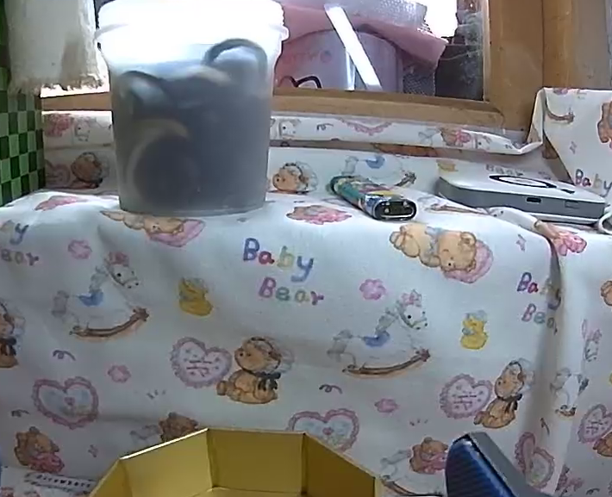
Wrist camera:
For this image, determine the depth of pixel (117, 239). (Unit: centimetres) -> 22 centimetres
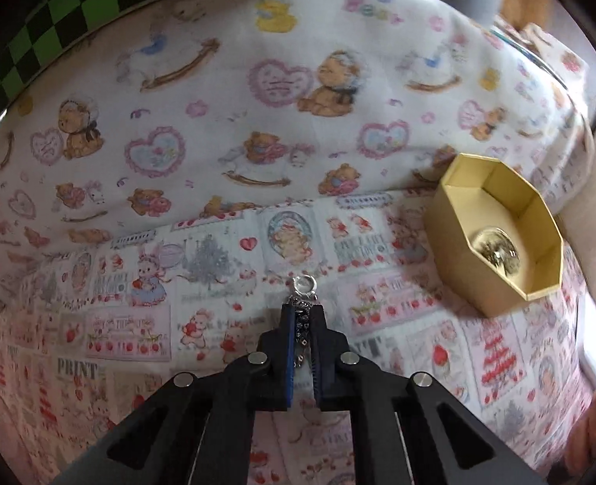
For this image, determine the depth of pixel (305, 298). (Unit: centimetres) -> 13 centimetres
